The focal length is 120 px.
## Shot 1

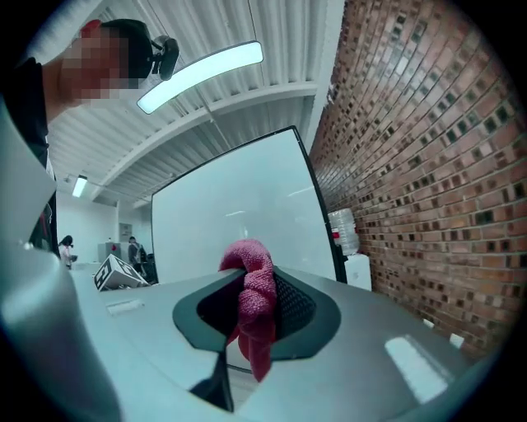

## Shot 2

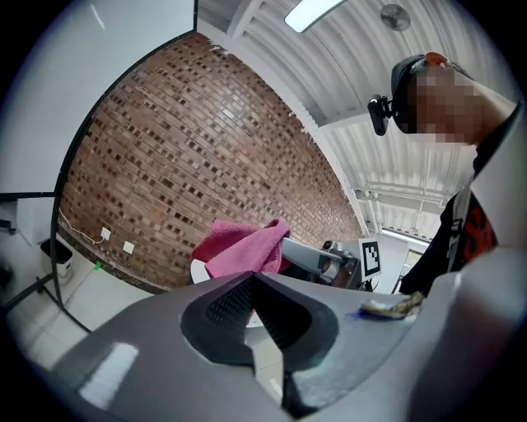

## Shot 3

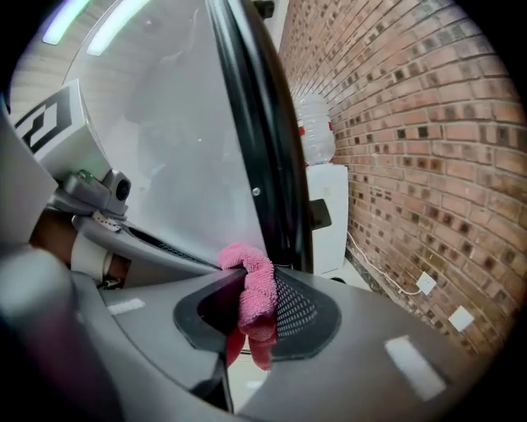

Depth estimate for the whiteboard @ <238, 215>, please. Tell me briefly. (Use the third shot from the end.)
Approximately 1.7 ft.
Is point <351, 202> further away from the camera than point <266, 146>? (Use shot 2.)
Yep.
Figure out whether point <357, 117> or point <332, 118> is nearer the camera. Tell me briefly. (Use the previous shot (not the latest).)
It looks like point <357, 117> is nearer.
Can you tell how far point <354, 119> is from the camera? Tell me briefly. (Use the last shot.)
1.8 ft, roughly.
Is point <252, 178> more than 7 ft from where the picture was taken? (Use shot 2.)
Nope.
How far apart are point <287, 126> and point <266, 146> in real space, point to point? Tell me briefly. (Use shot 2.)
I'd say 1.3 ft.
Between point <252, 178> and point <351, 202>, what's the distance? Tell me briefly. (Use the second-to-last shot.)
Looks like 7.8 ft.
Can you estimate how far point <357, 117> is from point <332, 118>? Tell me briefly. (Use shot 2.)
Estimated: 1.2 ft.
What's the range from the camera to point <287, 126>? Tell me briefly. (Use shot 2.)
Around 4.0 ft.
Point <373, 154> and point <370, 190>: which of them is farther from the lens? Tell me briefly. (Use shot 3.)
Looks like point <370, 190>.
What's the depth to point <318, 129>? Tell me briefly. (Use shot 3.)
Its depth is about 2.1 ft.
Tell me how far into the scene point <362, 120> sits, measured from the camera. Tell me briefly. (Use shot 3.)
Roughly 1.6 ft.
